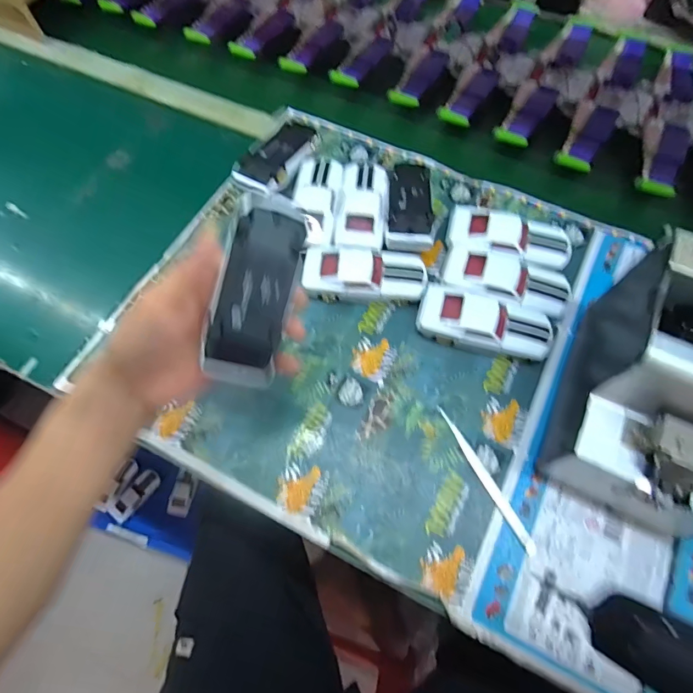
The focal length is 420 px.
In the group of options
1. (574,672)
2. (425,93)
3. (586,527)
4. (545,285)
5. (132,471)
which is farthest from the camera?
(132,471)

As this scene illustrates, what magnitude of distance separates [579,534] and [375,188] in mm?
406

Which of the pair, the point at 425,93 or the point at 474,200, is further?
the point at 425,93

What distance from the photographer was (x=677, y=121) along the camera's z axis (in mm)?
550

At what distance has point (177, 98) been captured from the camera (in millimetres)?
603

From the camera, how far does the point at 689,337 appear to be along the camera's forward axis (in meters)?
0.348

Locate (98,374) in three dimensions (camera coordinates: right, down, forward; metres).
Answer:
(-0.167, 0.019, 0.283)

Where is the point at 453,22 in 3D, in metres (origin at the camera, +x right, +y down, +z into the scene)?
(0.159, -0.482, 0.627)

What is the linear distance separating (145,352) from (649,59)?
787mm

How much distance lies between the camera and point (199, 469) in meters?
0.391

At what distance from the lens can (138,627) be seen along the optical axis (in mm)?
1059

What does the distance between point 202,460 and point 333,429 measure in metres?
0.124

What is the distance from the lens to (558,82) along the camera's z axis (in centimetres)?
58.4

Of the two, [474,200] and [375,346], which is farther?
[474,200]

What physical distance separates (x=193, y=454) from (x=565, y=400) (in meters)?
0.361

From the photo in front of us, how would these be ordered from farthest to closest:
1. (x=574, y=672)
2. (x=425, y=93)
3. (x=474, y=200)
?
(x=425, y=93)
(x=474, y=200)
(x=574, y=672)

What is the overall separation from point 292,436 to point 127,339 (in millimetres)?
180

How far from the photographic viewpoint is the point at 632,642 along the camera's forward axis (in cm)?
19.3

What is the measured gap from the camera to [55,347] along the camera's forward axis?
44.6cm

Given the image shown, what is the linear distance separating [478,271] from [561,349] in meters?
0.118

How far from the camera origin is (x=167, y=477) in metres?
1.073

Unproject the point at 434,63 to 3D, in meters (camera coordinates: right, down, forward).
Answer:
(0.123, -0.395, 0.587)

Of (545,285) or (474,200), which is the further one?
(474,200)
